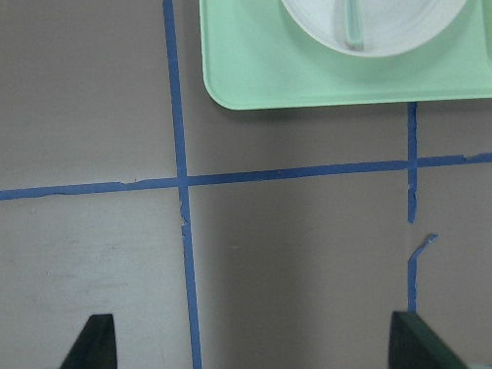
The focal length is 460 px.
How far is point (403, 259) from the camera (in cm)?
49.2
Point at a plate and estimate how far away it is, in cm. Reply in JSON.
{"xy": [406, 10], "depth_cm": 44.8}
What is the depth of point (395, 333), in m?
0.139
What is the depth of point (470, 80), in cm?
46.2
